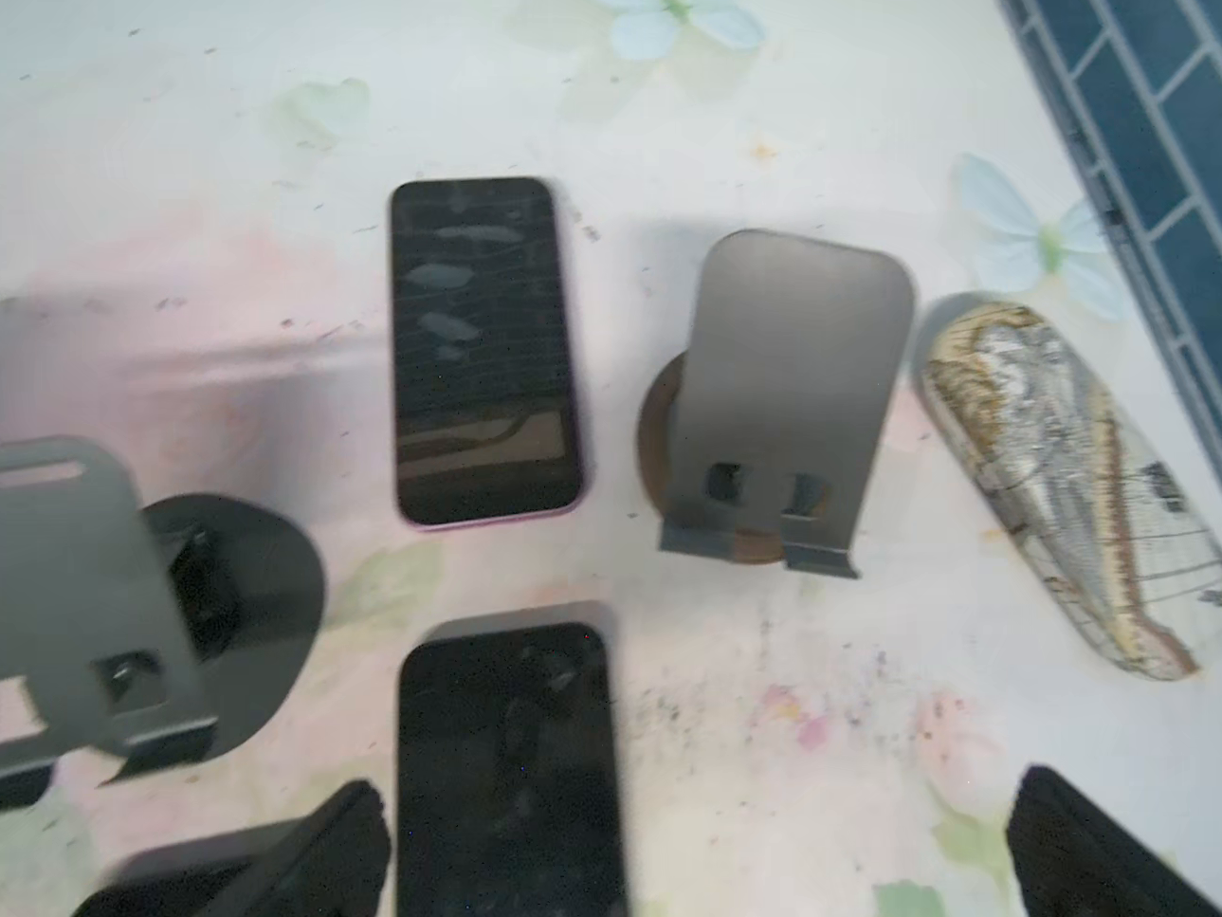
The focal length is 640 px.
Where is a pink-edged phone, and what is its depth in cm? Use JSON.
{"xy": [482, 346], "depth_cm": 26.4}
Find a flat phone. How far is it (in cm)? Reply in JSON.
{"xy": [513, 790], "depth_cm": 21.2}
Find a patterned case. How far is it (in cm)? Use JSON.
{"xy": [1074, 486], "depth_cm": 25.7}
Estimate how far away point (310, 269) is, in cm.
27.3
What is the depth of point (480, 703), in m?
0.219
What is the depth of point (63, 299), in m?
0.253
